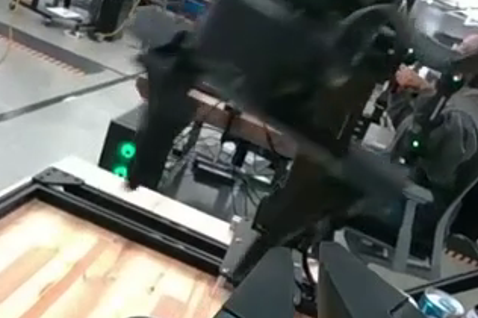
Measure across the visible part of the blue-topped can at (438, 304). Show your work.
Physical size ~ 5.4 cm
Opposite edges: (421, 298), (462, 314)
Apparent size = sqrt((462 - 421)**2 + (314 - 298)**2) = 44 px
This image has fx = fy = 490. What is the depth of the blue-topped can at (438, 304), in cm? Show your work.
Depth = focal length * physical size / apparent size = 490 * 5.4 / 44 = 60.1 cm
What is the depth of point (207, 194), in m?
2.71
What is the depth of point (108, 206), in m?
0.79
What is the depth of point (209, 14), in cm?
22.5
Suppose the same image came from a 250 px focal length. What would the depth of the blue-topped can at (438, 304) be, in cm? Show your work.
Depth = focal length * physical size / apparent size = 250 * 5.4 / 44 = 30.7 cm
